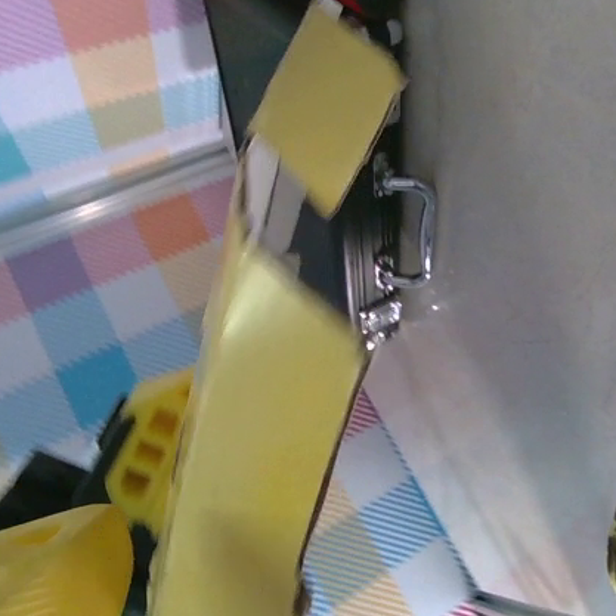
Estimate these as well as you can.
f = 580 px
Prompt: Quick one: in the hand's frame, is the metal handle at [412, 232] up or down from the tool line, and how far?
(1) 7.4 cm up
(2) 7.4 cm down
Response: 2

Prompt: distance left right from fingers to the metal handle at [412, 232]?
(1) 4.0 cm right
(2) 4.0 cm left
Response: 1

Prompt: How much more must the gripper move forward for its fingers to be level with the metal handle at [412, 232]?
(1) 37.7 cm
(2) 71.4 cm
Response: 1

